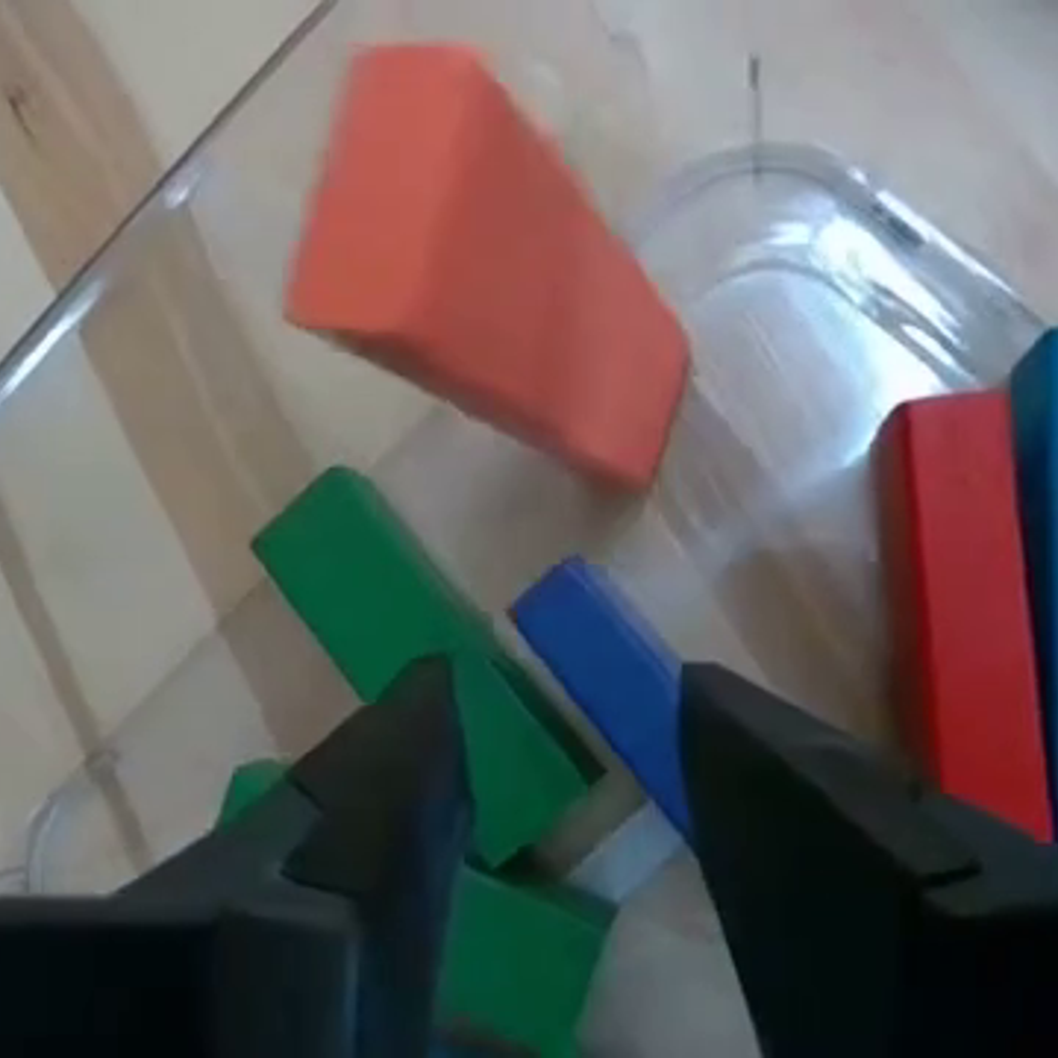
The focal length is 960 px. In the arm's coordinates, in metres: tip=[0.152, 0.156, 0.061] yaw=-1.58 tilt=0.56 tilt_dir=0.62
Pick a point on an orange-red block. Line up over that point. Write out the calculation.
Orange-red block: at (474, 280)
Going straight down, the gripper lands at: (640, 678)
Gap right in the image ≈ -0.008 m
Gap up in the image ≈ 0.046 m
Image right, in the arm's axes = (cos(yaw), sin(yaw)) = (cos(-1.58), sin(-1.58)) = (-0.009, -1.000)
Image up, in the arm's axes = (-sin(yaw), cos(yaw)) = (1.000, -0.009)
Move = gap right × image right + gap up × image up = -0.008 × (-0.009, -1.000) + 0.046 × (1.000, -0.009) = (0.046, 0.008) m
New position = tip + move = (0.152, 0.156) + (0.046, 0.008) = (0.198, 0.164) m
Distance to move = √(0.046² + 0.008²) = 0.047 m
Lined up before the move (within 0.02 m)? 0.047 ≥ 0.02, so no
